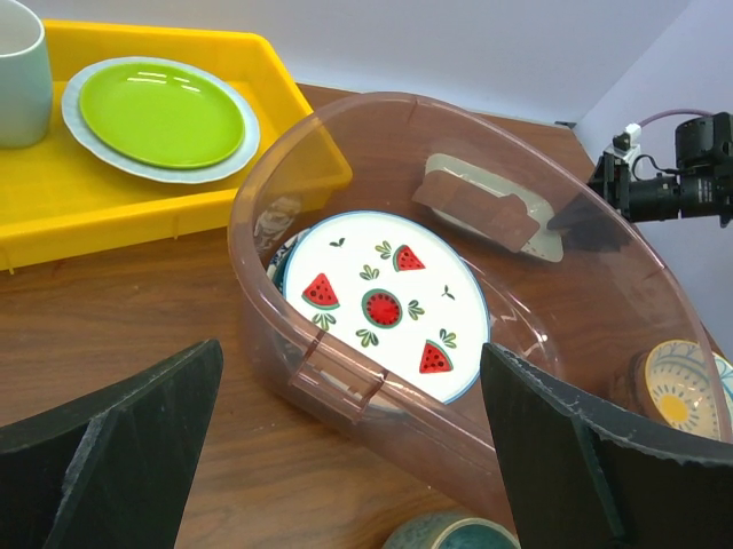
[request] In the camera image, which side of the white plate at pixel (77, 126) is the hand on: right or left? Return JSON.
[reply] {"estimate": "right"}
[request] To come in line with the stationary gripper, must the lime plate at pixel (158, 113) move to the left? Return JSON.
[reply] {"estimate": false}
